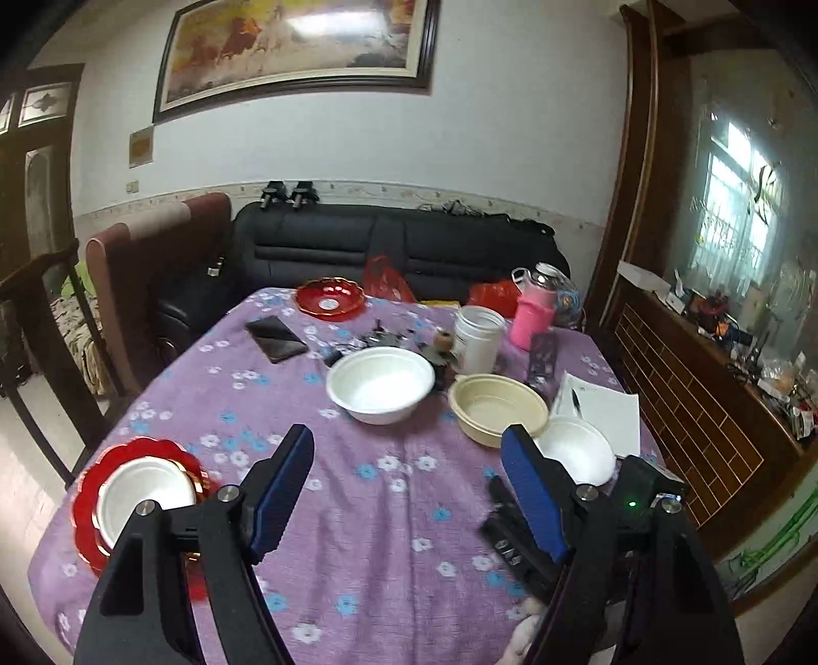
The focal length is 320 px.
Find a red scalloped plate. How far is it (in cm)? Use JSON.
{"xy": [149, 446], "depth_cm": 27.1}
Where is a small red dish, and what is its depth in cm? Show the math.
Pixel: (325, 298)
Opposite edges: (294, 300), (365, 296)
Span in the image = √((365 - 294)² + (300 - 296)²) = 71 px
Actual span ≈ 16.7 cm
Distance from the camera = focal length · actual span / span in the image = 320 · 16.7 / 71 = 75.3 cm
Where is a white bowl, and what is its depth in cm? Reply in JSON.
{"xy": [382, 384], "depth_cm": 48.5}
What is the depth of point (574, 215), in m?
1.57
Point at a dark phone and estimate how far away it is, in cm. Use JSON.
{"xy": [274, 338], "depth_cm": 57.7}
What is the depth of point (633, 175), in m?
1.15
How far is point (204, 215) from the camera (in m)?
1.34
